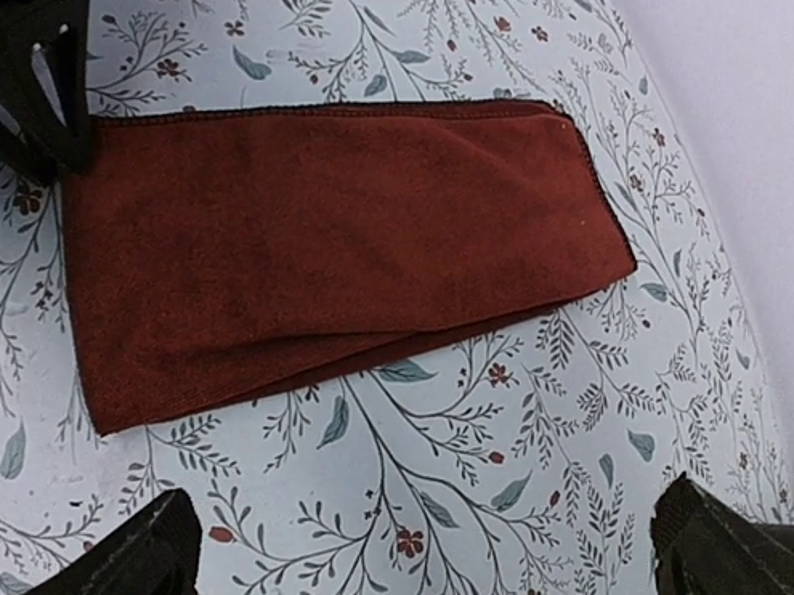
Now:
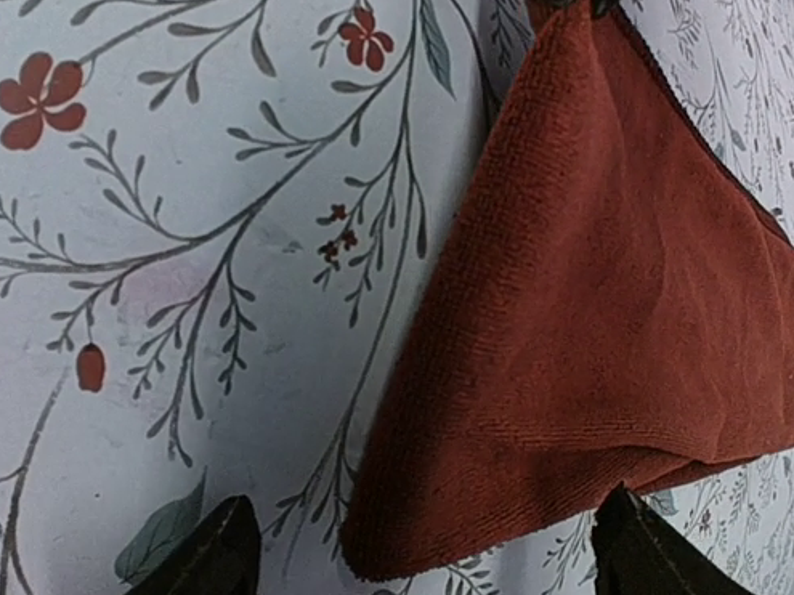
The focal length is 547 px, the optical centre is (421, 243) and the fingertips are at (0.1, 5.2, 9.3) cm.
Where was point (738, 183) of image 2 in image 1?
[388, 108]
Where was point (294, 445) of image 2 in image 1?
[55, 394]
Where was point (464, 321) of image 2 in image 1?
[82, 310]
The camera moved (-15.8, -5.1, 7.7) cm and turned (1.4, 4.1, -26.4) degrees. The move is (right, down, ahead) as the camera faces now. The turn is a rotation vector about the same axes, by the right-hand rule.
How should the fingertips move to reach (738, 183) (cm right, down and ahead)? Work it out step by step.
Match in image 1: (388, 108)
Lens distortion: too large to triangulate
Estimated depth ≈ 25.1 cm
Right of the camera ≈ 16.5 cm
Down from the camera ≈ -3.1 cm
From the fingertips = (right, down, depth) - fingertips = (16.5, -3.1, 25.1) - (0.1, 5.2, 9.3) = (16.4, -8.3, 15.8) cm
Between the fingers? no
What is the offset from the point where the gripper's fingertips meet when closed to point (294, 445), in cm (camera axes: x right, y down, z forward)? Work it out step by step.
Match in image 1: (55, 394)
Lens distortion: too large to triangulate
Estimated depth ≈ 10.4 cm
Right of the camera ≈ -2.6 cm
Down from the camera ≈ 4.1 cm
From the fingertips = (right, down, depth) - fingertips = (-2.6, 4.1, 10.4) - (0.1, 5.2, 9.3) = (-2.7, -1.1, 1.1) cm
Between the fingers? maybe
